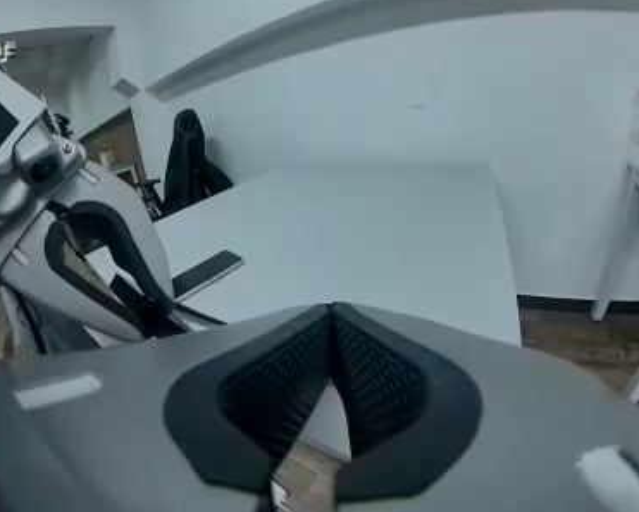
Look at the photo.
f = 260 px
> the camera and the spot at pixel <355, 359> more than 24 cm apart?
no
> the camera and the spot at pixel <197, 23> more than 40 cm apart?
yes
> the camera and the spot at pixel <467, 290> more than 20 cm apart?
yes
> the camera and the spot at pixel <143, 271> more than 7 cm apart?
yes
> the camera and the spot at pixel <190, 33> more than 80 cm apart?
yes
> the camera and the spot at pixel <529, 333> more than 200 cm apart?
no
